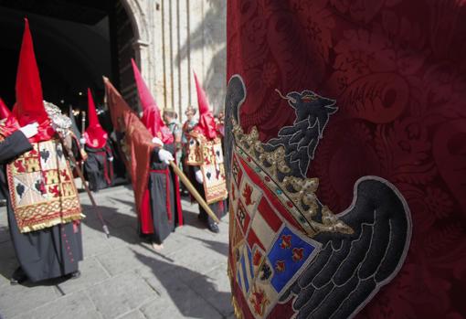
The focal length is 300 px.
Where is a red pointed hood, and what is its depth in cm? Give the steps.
Pixel: (30, 90)
Edge pixels: (25, 18), (37, 141)
Size in the image = √((37 − 25)² + (141 − 18)²) = 124 px
Physical size ≈ 90.0 cm
Depth = focal length × physical size ÷ size in the image = 300 × 90.0 ÷ 124 = 217.7 cm
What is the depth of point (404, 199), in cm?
78.1
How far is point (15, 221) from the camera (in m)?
2.279
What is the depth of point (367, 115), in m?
0.802
